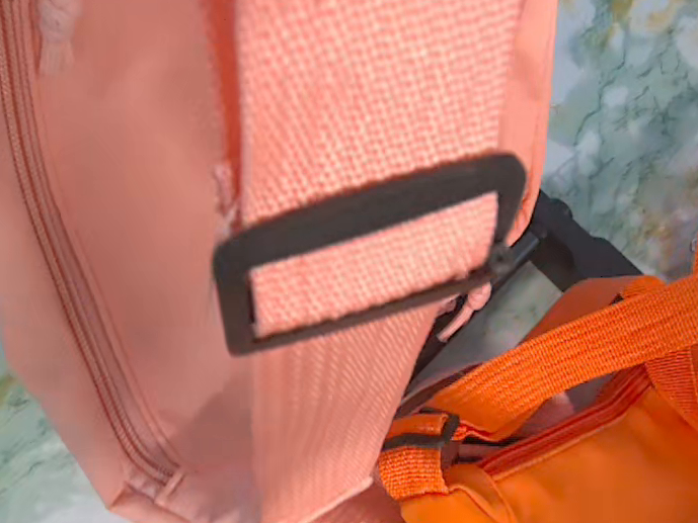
Q: Tell me the distance from the viewpoint to point (x=323, y=460). Use centimeters. Number only.
A: 16.9
Q: Tell me the distance from the viewpoint to point (x=427, y=189). Use centimeters. Number only.
A: 9.4
Q: Tell me the distance from the viewpoint to point (x=50, y=74). Use centimeters. Number only.
A: 20.0
Q: Tell me the distance from the viewpoint to point (x=326, y=126). Use centimeters. Number only.
A: 8.2
Q: Tell me the distance from the viewpoint to point (x=411, y=80). Use centimeters. Number only.
A: 8.4
